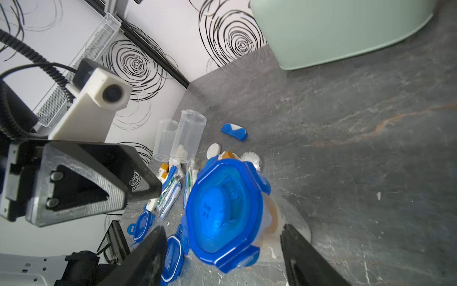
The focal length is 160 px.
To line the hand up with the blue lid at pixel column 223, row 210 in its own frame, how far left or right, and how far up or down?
Left: 0.1 centimetres / down: 2.2 centimetres.
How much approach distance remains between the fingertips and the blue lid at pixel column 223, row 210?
3.6 centimetres.
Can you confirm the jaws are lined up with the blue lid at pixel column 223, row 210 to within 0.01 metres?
No.
